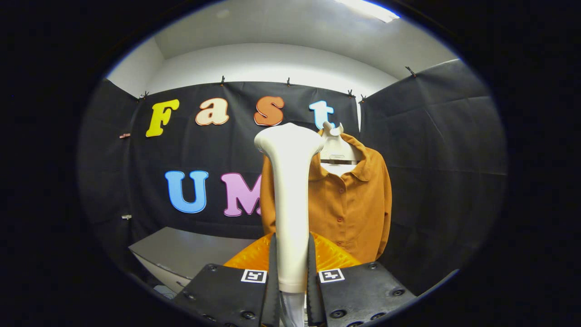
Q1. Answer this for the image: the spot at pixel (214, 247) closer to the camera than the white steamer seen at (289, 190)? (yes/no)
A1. no

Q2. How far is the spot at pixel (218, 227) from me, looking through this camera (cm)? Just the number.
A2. 80.6

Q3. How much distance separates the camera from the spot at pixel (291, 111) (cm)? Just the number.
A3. 98.2

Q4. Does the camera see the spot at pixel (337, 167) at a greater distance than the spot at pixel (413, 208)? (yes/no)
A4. no

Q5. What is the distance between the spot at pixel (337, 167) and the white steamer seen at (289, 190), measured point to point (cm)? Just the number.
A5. 31.9

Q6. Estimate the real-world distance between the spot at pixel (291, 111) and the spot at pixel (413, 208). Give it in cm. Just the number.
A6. 106.0

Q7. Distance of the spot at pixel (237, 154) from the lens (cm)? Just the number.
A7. 87.9

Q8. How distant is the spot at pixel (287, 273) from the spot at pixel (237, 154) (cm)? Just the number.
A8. 88.0

